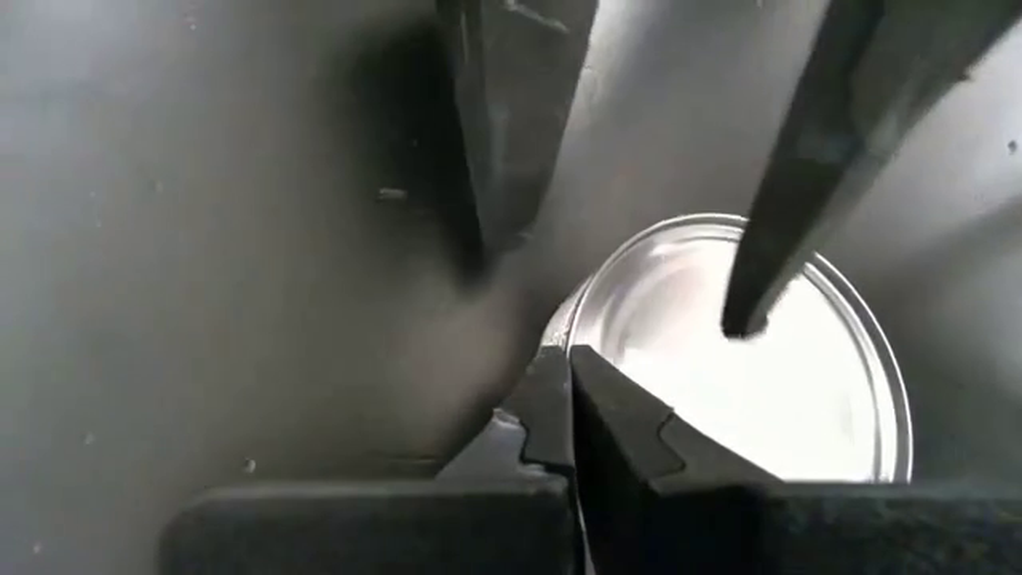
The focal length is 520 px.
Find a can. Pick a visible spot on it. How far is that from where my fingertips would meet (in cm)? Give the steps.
Where the fingertips would meet: pixel (558, 375), depth: about 10.9 cm
Can: pixel (792, 393), depth: about 14.9 cm
Forward = object depth - fingertip depth = 14.9 - 10.9 = 4.0 cm
Right of the fingertips: about 7.2 cm
Down from the fingertips: about 1.2 cm
Straight-line distance = sqrt(forward^2 + right^2 + down^2) = sqrt(4.0^2 + 7.2^2 + 1.2^2) = 8.3 cm
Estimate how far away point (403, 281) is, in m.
0.137
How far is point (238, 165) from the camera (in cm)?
13.6
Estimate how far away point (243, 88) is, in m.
0.142
